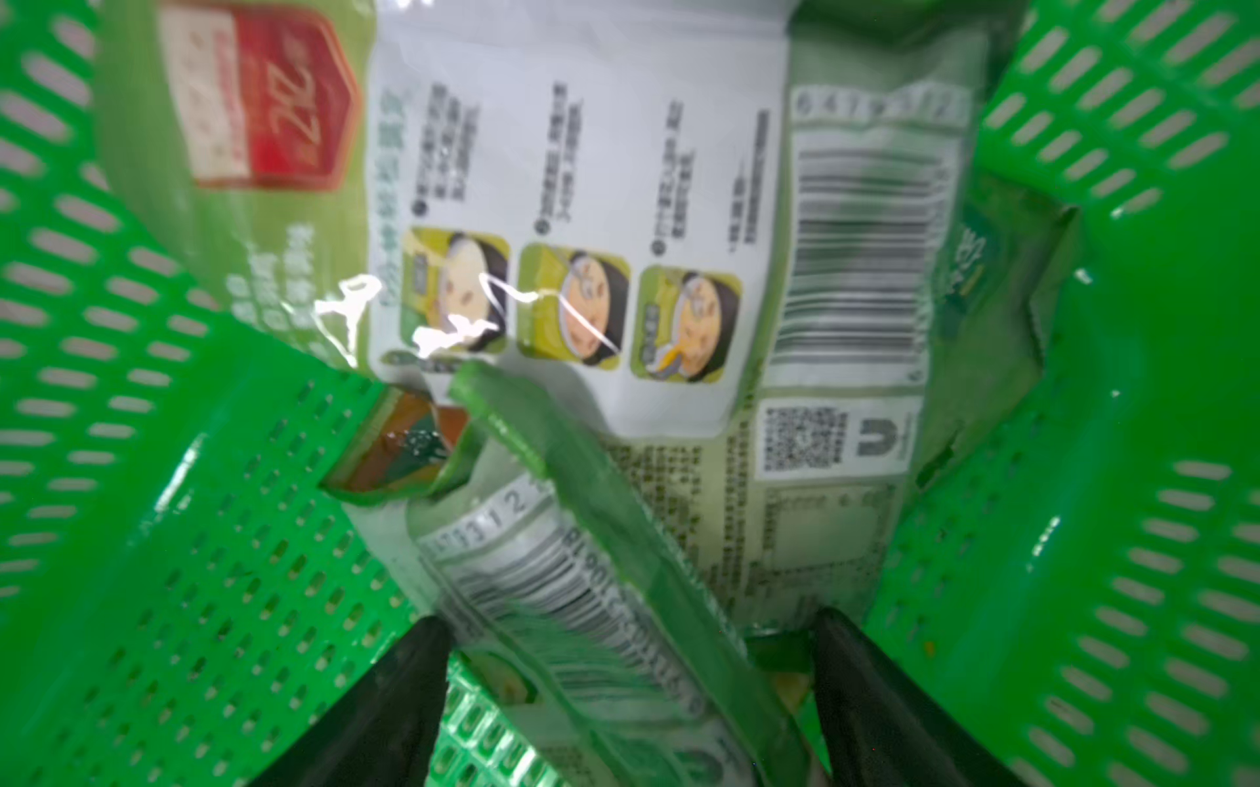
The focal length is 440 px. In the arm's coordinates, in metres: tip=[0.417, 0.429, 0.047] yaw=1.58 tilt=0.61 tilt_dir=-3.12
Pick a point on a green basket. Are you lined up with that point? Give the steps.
Green basket: pixel (199, 602)
Going straight down, the gripper lands at: (627, 595)
Offset right in the picture ≈ -0.125 m
Offset up in the picture ≈ -0.005 m
Picture right, in the arm's axes = (cos(yaw), sin(yaw)) = (cos(1.58), sin(1.58)) = (-0.009, 1.000)
Picture up, in the arm's axes = (-sin(yaw), cos(yaw)) = (-1.000, -0.009)
Move = offset right × picture right + offset up × picture up = -0.125 × (-0.009, 1.000) + (-0.005) × (-1.000, -0.009) = (0.006, -0.125) m
New position = tip + move = (0.417, 0.429) + (0.006, -0.125) = (0.423, 0.304) m
Distance to move = √(0.006² + (-0.125)²) = 0.125 m
Lined up (within 0.02 m)? 0.125 ≥ 0.02, so no
